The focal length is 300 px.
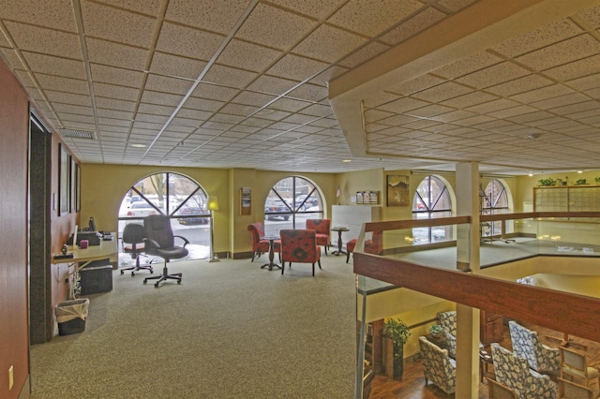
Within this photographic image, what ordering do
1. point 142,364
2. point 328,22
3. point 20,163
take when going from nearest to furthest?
point 328,22
point 20,163
point 142,364

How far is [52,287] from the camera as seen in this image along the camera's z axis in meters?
3.35

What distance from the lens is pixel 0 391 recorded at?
1764 millimetres

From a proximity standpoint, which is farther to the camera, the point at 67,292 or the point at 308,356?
the point at 67,292

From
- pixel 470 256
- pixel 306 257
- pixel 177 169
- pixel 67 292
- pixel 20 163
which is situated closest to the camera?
pixel 20 163

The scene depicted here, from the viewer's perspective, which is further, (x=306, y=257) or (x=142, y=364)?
(x=306, y=257)

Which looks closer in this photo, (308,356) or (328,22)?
(328,22)

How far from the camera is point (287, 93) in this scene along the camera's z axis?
2.33 metres

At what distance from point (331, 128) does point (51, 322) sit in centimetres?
388

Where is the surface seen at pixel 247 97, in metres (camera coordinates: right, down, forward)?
(-0.43, -0.83, 2.44)

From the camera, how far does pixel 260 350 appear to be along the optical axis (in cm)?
319

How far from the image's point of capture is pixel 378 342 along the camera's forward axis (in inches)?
104

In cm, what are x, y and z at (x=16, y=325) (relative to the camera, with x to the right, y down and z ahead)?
(-198, 88, 209)

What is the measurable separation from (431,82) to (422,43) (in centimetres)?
68

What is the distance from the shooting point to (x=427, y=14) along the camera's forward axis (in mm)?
1335

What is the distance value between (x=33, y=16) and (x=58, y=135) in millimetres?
3051

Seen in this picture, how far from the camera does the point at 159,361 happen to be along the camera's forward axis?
2.98 m

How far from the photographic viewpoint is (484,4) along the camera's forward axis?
1229 millimetres

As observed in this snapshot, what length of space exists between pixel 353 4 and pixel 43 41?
157 cm

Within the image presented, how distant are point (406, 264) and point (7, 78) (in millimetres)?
2612

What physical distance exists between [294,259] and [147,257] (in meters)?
4.20

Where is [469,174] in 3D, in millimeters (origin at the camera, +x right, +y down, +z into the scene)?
(3444, -506, 6105)

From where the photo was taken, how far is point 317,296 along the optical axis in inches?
197
